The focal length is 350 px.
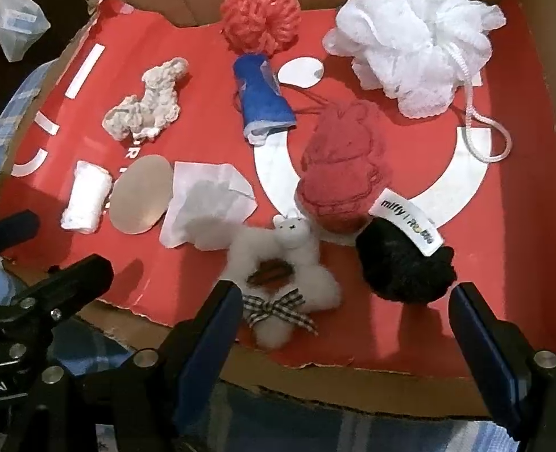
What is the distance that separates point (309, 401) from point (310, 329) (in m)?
0.040

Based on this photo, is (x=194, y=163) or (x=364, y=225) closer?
(x=364, y=225)

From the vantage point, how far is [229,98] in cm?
23.4

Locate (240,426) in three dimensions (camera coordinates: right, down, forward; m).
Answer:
(-0.022, 0.098, 0.152)

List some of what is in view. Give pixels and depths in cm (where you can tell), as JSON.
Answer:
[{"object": "red mesh puff", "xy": [260, 15]}, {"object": "white bath pouf", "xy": [414, 41], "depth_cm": 15.2}, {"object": "red knitted plush", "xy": [344, 169], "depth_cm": 14.9}, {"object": "checked bow", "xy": [287, 310], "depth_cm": 14.9}, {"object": "blue roll", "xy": [261, 98], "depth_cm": 19.8}, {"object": "white tag", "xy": [406, 221], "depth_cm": 13.2}]

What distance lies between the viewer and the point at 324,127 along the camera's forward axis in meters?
0.166

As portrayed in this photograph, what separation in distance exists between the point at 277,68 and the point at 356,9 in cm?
8.3

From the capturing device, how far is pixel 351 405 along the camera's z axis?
10.7 cm

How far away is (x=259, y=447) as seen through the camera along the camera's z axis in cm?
14.6

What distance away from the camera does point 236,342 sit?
163mm

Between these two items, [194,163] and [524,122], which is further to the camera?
[194,163]

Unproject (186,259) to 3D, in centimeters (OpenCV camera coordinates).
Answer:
(-5.2, 1.9, 19.4)

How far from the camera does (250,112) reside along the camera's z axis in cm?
19.6

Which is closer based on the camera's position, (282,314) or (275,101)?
(282,314)

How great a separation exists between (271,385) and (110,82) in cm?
27.3

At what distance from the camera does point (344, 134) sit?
0.514ft

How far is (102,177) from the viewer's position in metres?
0.230

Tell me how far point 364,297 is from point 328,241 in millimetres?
31
